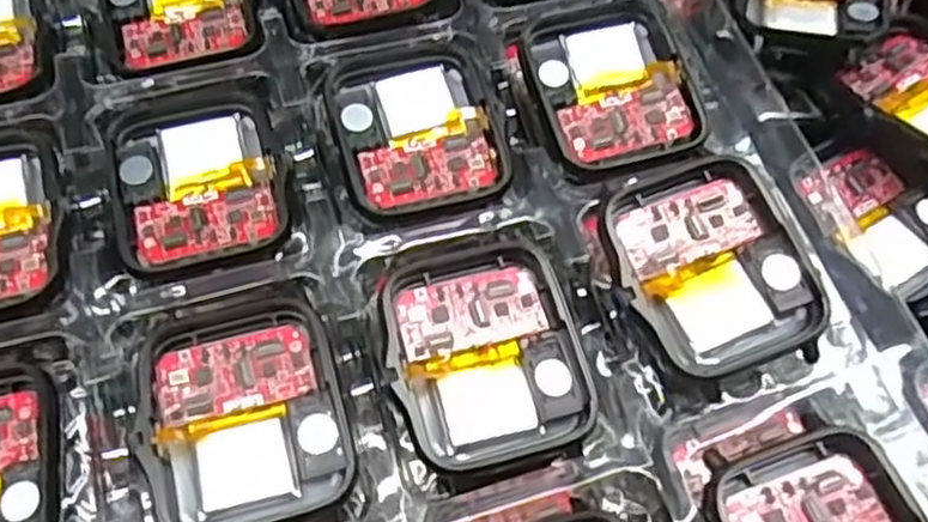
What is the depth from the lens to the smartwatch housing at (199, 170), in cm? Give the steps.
Edges: (199, 90), (199, 266)
True size across the line of sight ≈ 4.0 cm
Size in the image = 266 − 90 = 176 px
Focal length ≈ 860 px
Distance from the camera = focal length × true size / size in the image = 860 × 4.0 / 176 = 19.5 cm
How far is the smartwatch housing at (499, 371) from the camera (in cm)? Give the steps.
Edges: (450, 245), (511, 463)
True size across the line of sight ≈ 4.5 cm
Size in the image = √((511 − 450)² + (463 − 245)²) = 226 px
Distance from the camera = focal length × true size / size in the image = 860 × 4.5 / 226 = 17.1 cm
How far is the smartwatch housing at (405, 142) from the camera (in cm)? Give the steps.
Edges: (332, 145), (492, 111)
True size across the line of sight ≈ 3.8 cm
Size in the image = √((492 − 332)² + (145 − 111)²) = 164 px
Distance from the camera = focal length × true size / size in the image = 860 × 3.8 / 164 = 19.9 cm
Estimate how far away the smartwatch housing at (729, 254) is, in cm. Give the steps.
Edges: (674, 167), (750, 367)
True size across the line of sight ≈ 4.4 cm
Size in the image = √((750 − 674)² + (367 − 167)²) = 214 px
Distance from the camera = focal length × true size / size in the image = 860 × 4.4 / 214 = 17.7 cm
